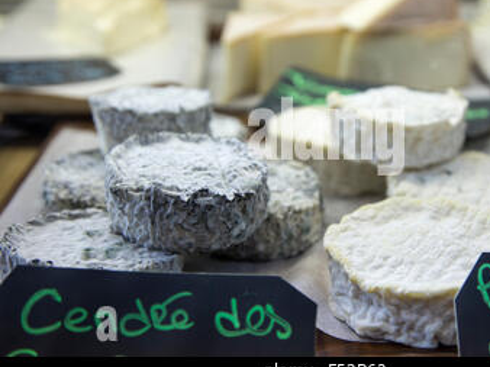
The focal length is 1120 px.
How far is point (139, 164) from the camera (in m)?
0.597
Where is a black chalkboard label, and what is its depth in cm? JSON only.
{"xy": [325, 84], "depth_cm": 78.8}
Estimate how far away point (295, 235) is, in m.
0.634
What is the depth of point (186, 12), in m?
0.977
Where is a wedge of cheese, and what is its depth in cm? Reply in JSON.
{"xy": [409, 57], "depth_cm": 85.7}
